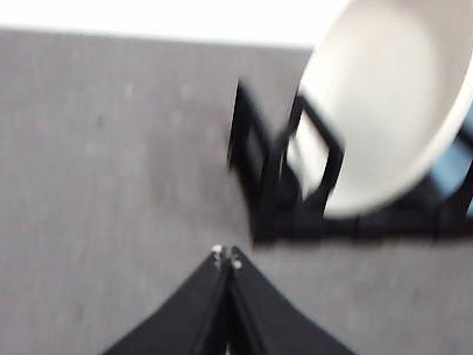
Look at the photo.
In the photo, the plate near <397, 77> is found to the right of the gripper.
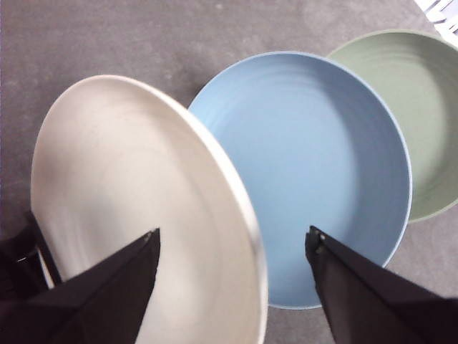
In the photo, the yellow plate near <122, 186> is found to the left of the gripper.
